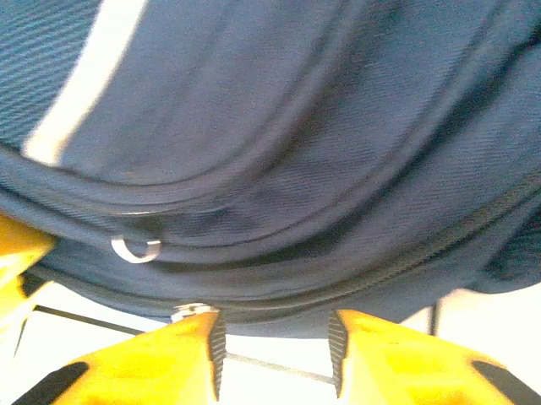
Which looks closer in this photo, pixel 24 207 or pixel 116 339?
pixel 24 207

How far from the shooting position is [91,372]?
0.199ft

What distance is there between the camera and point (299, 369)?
0.145 metres

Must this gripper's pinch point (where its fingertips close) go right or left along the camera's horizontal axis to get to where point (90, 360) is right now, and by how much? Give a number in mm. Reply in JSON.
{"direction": "left", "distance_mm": 37}

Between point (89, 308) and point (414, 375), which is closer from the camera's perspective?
point (414, 375)

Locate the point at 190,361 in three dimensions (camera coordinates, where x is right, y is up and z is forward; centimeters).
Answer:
(-1.6, -3.1, 6.5)

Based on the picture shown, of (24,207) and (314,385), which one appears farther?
(314,385)

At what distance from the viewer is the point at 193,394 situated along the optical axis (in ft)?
0.218

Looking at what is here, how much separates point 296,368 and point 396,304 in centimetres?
5.2

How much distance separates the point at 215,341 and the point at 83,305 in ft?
0.386

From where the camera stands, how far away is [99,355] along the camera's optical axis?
0.066 metres

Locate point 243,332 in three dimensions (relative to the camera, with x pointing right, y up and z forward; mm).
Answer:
(-12, -56, 147)

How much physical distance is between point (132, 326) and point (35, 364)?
0.055 metres

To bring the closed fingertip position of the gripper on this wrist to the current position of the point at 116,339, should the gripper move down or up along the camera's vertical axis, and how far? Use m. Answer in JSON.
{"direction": "down", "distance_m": 0.032}

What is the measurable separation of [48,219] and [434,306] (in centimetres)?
15.1

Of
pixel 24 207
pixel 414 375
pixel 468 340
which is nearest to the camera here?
pixel 414 375

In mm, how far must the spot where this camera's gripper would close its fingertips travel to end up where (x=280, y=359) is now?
64

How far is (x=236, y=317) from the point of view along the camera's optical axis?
13.7 cm

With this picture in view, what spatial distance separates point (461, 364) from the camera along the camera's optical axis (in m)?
0.061

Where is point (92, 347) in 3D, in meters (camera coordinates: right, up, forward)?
(-0.089, -0.071, 0.166)

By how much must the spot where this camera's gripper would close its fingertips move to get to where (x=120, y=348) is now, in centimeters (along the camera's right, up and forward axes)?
(-3.3, 0.4, -2.4)

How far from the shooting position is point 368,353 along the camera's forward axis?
66 millimetres

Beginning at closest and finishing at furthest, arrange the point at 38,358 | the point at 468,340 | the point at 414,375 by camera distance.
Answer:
1. the point at 414,375
2. the point at 468,340
3. the point at 38,358

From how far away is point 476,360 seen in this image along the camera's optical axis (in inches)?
2.44

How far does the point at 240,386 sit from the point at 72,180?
112 mm

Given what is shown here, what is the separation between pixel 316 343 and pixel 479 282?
0.072m

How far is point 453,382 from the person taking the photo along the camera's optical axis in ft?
0.185
